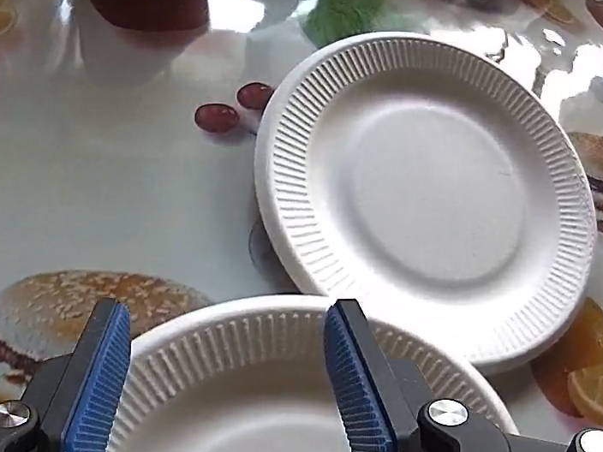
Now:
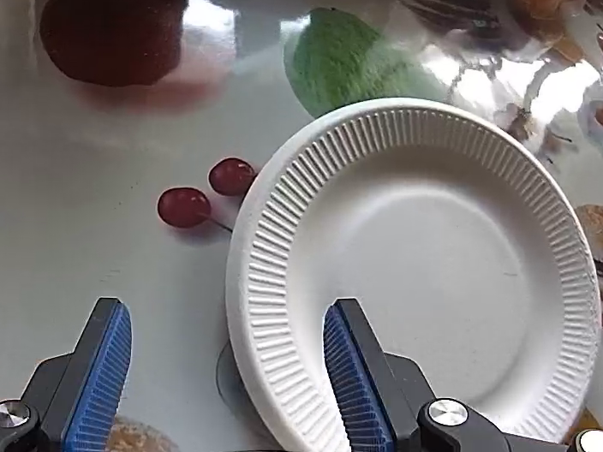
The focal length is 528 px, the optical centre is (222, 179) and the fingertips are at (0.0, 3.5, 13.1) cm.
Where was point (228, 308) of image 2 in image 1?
[257, 191]
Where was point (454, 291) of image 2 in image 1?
[454, 186]
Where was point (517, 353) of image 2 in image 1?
[517, 242]
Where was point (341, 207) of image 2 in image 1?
[349, 116]
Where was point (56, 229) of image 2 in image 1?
[108, 136]
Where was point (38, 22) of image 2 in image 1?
out of view
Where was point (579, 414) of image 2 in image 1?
[581, 301]
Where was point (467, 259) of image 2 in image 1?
[463, 159]
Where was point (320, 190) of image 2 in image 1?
[328, 103]
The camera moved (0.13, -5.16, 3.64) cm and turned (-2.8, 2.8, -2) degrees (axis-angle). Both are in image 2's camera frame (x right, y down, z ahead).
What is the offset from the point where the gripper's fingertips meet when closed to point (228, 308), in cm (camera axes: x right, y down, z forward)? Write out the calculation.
Same point in image 1: (257, 191)
Lens distortion: small
With the camera's turn undone = (257, 191) rotated by (2.8, -2.8, 2) degrees = (231, 166)
Disparity in y = 166 - 308 = -142 px
Pixels from centre = 166 - 179 = -13 px
Depth = (focal length * move down - pixels from centre * move ahead) / disparity = (528 * (-5.16) - (-13) * 3.64) / (-142) = (-2724.48 - (-47.32)) / (-142) = -2677.16 / (-142) = 18.9 cm
Right of the camera = (x - centre x) * depth / focal length = (228 - 222) * 18.9 / 528 = 0.2 cm
Down from the camera = (y - centre y) * depth / focal length = (308 - 179) * 18.9 / 528 = 4.6 cm
From the fingertips = (right, down, depth) - fingertips = (0.2, 4.6, 18.9) - (0.0, 3.5, 13.1) = (0.2, 1.1, 5.8) cm
Would closing now pinch that exact spot? no
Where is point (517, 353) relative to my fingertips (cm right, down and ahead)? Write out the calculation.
Same point in image 1: (517, 242)
Lens distortion: too large to triangulate
Estimated depth: about 19.3 cm
Right of the camera: about 12.7 cm
Down from the camera: about 7.5 cm
From the fingertips = (right, down, depth) - fingertips = (12.7, 7.5, 19.3) - (0.0, 3.5, 13.1) = (12.7, 4.0, 6.2) cm
Would closing now pinch that exact spot? no
